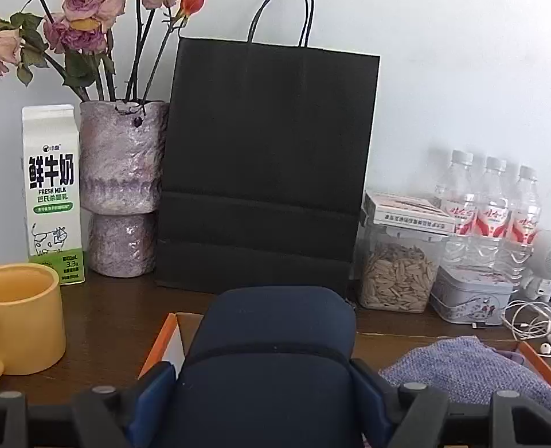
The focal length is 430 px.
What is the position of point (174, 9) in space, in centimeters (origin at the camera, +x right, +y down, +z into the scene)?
(-14.7, -32.5, 57.5)

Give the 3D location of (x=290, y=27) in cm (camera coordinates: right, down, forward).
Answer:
(2.3, -28.4, 57.5)

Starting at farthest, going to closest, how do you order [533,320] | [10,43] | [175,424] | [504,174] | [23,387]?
[504,174] > [533,320] > [10,43] > [23,387] > [175,424]

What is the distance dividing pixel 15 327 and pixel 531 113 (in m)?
0.76

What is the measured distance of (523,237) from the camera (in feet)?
1.97

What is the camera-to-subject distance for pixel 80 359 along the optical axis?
1.218ft

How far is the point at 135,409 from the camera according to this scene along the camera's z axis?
3.75 inches

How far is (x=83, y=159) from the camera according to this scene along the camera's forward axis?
0.52m

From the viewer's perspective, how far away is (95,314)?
1.508 feet

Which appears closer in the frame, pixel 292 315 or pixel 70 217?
pixel 292 315

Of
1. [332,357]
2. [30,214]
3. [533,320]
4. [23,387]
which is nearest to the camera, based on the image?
[332,357]

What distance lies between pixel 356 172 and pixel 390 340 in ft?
0.77

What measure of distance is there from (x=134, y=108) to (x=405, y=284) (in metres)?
0.41

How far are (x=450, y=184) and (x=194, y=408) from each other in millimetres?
594

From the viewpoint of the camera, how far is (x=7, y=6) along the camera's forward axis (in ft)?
1.84

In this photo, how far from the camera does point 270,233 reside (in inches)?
21.43

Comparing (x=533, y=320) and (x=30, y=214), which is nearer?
(x=30, y=214)

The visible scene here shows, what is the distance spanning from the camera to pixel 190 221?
545mm

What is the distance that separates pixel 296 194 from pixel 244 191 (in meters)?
0.06

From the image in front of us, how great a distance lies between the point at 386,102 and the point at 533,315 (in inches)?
15.34

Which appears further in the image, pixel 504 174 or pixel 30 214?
pixel 504 174

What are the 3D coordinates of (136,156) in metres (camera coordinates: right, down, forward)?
(-0.175, -0.087, 0.521)

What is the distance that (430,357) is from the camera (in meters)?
0.22
